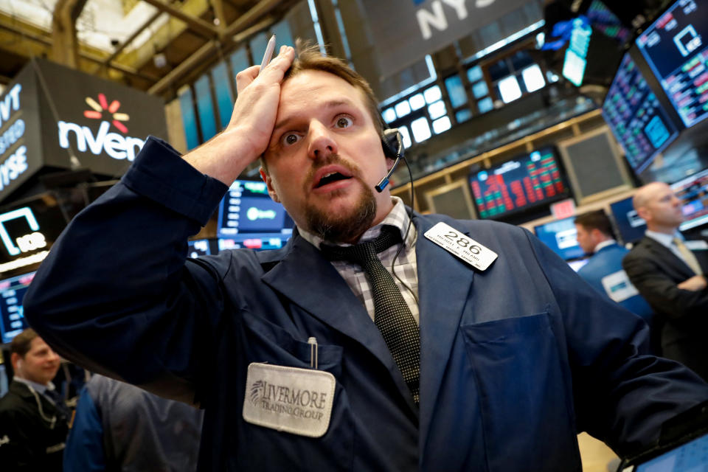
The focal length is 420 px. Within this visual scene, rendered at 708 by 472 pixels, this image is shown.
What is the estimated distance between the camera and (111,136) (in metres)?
3.54

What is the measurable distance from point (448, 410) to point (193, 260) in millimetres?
735

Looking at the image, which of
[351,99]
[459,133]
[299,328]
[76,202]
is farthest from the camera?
[459,133]

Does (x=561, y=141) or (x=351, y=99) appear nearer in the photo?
(x=351, y=99)

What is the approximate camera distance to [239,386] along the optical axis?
0.98 m

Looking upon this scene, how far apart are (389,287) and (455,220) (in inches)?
14.5

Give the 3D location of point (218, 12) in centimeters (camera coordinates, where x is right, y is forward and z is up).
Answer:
(-159, 498, 263)

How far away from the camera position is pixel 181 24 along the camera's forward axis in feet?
17.6

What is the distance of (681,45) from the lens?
6.88 ft

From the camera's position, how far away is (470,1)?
276 centimetres

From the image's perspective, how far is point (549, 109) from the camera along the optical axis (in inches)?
249

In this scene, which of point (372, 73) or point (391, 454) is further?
point (372, 73)

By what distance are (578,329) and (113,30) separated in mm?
6417

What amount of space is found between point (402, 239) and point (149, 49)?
19.9 ft

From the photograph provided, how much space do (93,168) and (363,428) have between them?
130 inches

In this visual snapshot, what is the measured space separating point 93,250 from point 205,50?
5.19 metres

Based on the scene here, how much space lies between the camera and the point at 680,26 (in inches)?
80.5

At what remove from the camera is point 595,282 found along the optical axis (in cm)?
318

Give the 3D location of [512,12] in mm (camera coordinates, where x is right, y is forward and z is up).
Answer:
(1015, 2723, 1431)

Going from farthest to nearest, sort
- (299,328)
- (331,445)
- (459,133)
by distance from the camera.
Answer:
(459,133) → (299,328) → (331,445)

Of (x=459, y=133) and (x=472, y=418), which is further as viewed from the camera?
(x=459, y=133)

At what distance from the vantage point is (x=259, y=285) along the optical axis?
112 cm

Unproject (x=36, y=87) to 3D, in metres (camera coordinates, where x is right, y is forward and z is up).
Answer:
(-2.41, 3.22, 1.13)
